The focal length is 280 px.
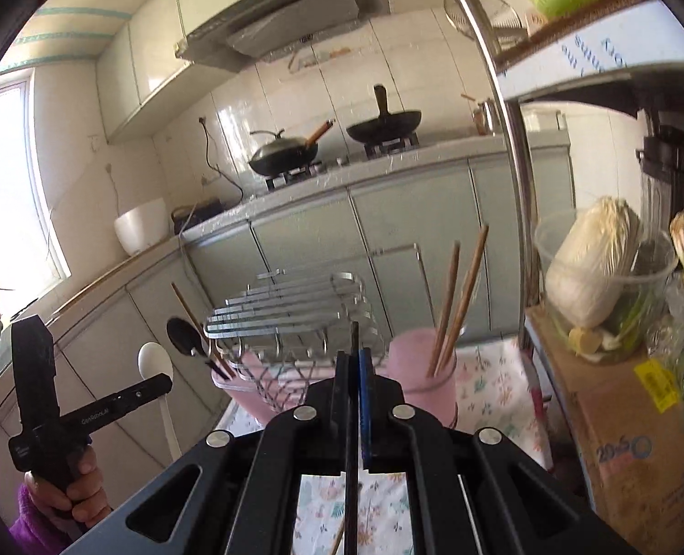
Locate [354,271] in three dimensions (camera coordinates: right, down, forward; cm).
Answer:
(4.6, -2.0, 98.9)

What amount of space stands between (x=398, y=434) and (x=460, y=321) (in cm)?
12.5

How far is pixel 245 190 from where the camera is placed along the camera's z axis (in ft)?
4.984

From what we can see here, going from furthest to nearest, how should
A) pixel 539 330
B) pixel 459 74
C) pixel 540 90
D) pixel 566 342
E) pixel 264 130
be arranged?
pixel 264 130 → pixel 459 74 → pixel 539 330 → pixel 566 342 → pixel 540 90

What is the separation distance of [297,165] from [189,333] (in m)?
0.978

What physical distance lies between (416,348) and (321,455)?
17.5 centimetres

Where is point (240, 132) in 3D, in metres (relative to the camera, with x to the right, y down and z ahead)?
(-0.581, -0.822, 1.364)

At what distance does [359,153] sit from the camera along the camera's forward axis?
131.3cm

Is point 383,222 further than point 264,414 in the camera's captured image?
Yes

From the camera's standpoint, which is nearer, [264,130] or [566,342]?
[566,342]

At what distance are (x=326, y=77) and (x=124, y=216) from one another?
1215 mm

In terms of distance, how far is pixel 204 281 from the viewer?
45.60 inches

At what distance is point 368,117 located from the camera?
1217 mm

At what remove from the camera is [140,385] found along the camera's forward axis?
185mm

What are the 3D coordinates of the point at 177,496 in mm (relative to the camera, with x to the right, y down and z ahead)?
(-42, 55, 45)

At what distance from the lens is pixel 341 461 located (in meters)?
0.062

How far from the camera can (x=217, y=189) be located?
5.060 feet

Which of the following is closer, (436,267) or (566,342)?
(566,342)

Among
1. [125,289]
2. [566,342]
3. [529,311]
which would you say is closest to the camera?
[566,342]

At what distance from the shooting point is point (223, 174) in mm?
1492

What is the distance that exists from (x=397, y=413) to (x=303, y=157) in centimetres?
115.0

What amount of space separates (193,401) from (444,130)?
1.667 m

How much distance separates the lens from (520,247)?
1.304ft
